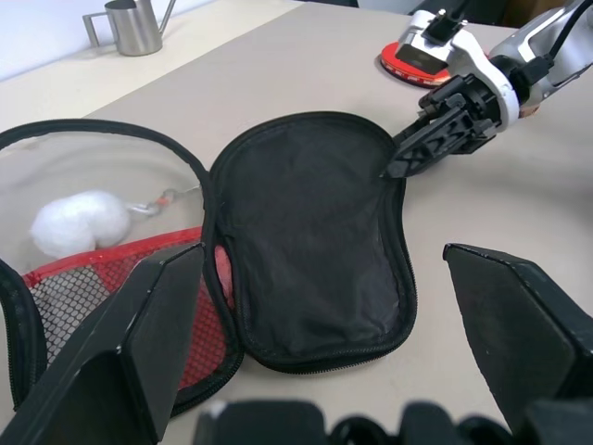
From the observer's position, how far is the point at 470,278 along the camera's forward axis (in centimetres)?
9.2

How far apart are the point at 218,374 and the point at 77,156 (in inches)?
11.40

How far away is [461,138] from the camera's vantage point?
281 millimetres

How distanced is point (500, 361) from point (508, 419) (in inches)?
0.45

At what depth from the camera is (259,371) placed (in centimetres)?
22.1

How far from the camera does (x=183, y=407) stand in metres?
0.20

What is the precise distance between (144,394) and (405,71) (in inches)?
20.38

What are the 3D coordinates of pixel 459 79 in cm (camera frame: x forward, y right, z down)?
(28.9, 12.8, -11.7)

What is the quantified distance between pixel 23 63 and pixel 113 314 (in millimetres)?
674

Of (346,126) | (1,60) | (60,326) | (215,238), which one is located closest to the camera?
(60,326)

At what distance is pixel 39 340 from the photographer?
0.20m

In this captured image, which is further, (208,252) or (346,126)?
(346,126)

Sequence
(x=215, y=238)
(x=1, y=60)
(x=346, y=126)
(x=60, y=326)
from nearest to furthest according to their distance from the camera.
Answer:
(x=60, y=326) < (x=215, y=238) < (x=346, y=126) < (x=1, y=60)

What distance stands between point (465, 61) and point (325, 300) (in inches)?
8.48

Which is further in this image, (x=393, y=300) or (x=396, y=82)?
(x=396, y=82)

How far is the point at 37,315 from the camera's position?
20.3cm

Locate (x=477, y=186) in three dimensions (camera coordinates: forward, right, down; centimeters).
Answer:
(33.9, 16.6, -3.7)

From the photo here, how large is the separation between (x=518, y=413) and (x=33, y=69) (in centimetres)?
72.2

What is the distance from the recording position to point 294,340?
228 millimetres

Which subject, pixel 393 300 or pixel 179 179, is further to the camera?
pixel 179 179

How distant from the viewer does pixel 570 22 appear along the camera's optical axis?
27.3 centimetres

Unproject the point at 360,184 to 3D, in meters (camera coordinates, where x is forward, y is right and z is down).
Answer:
(0.331, 0.057, -0.038)

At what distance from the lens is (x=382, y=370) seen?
0.22 m
